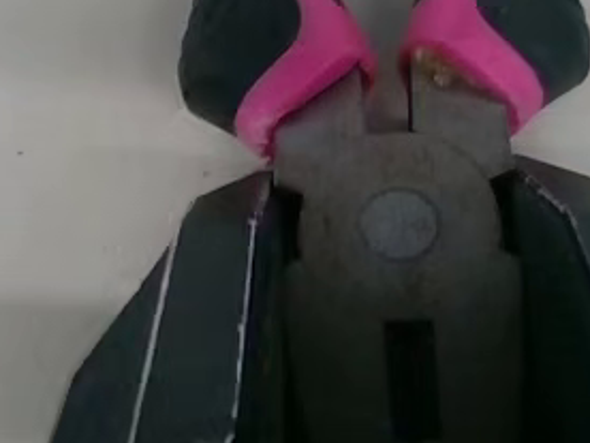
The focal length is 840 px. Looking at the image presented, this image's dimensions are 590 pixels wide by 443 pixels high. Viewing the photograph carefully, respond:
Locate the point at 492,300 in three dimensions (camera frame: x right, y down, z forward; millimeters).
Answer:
(19, 7, 81)

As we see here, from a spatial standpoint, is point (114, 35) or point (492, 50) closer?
point (492, 50)

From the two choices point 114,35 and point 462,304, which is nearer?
point 462,304

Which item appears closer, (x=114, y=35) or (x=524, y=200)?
(x=524, y=200)

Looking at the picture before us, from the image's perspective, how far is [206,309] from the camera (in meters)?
0.069

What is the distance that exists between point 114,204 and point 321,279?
0.122 feet

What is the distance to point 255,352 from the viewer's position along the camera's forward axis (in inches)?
2.64

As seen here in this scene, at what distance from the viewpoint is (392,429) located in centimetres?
7.9

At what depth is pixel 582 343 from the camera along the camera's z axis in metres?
0.070

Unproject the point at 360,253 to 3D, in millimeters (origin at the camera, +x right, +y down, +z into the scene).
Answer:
(6, 3, 82)

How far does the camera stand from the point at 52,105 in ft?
0.366

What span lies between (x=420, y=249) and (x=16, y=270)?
0.169 feet

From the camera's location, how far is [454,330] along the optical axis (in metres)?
0.080

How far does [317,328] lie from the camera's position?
8.1 cm

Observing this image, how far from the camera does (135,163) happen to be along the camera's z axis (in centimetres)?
10.9

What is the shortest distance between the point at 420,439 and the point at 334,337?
0.040 feet

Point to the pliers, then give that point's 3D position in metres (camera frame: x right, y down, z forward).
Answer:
(402, 230), at (0.011, 0.001, 0.083)
